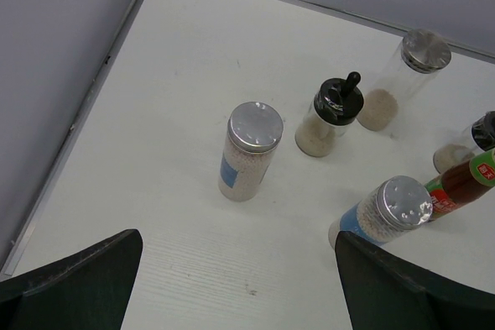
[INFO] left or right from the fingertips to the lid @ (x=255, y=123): right
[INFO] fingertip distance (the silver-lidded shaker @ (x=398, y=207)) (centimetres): 23
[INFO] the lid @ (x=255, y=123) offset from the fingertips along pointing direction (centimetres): 19
